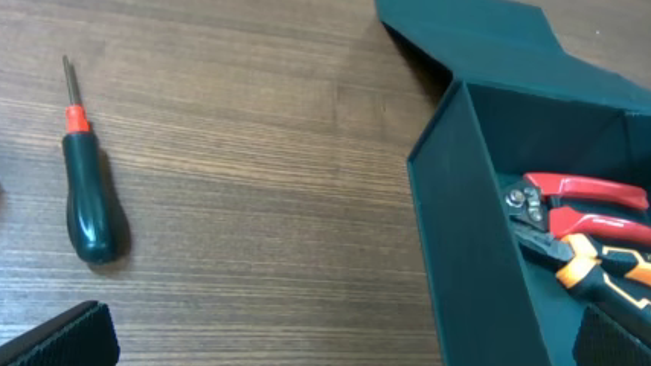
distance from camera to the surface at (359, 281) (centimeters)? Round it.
28
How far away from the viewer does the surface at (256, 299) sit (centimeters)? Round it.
26
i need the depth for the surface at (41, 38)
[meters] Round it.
0.32
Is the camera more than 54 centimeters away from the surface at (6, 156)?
nope
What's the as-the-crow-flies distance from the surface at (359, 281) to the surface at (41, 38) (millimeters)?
254
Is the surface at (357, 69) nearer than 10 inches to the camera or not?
nope
